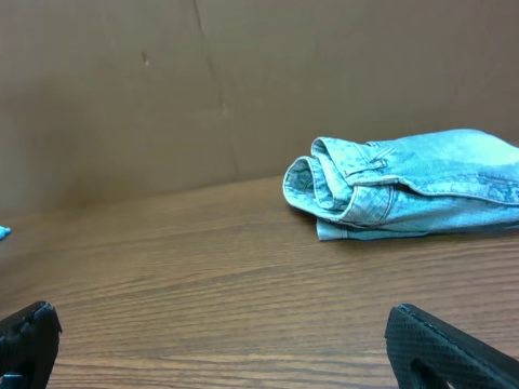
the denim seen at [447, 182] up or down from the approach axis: down
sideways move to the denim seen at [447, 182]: 238 millimeters right
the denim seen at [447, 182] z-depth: 371 millimeters
